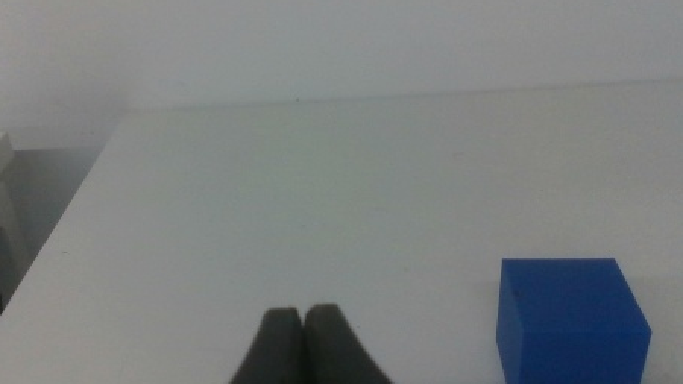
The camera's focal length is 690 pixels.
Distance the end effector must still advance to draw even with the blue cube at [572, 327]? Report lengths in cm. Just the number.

14.1

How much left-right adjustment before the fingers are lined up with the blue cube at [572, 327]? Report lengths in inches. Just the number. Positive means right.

4.4

